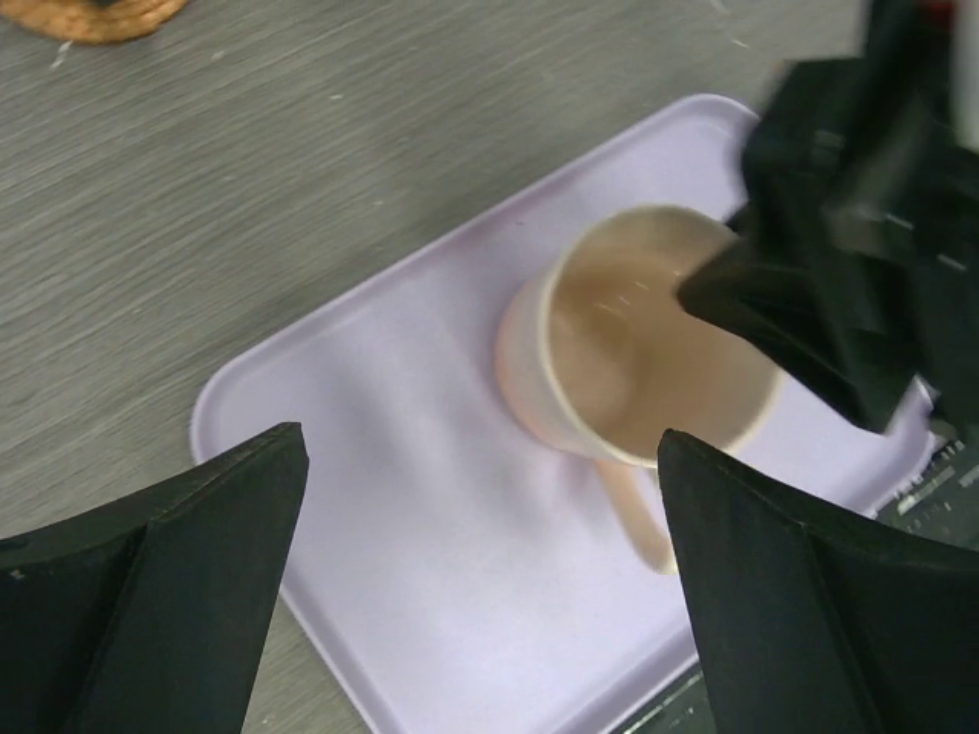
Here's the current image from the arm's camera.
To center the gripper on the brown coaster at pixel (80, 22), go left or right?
Left
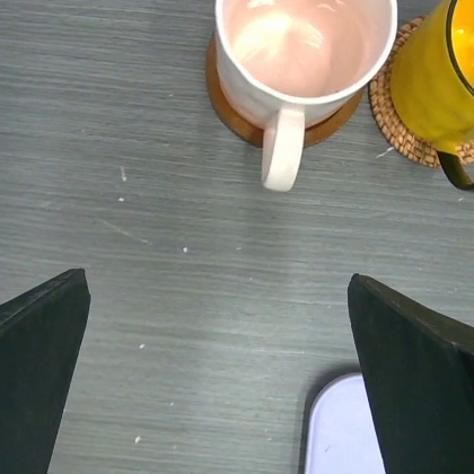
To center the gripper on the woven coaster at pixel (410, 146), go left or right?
Right
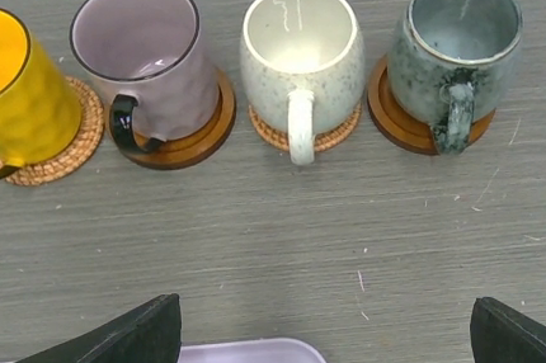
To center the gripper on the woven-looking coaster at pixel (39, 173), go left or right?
Left
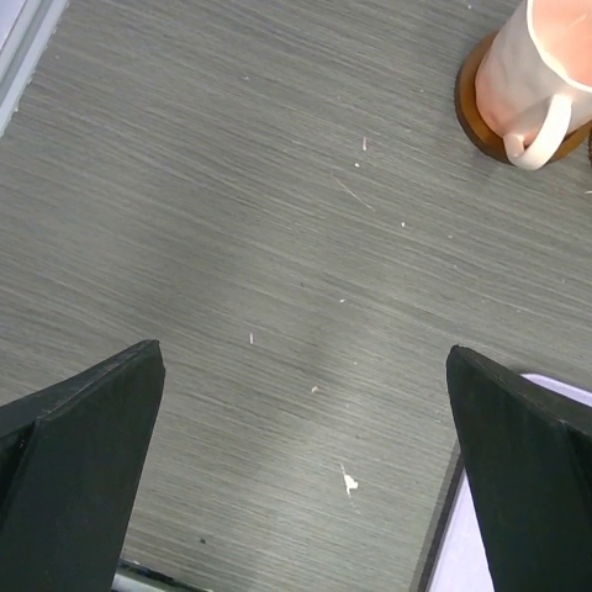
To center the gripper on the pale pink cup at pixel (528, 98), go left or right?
Right
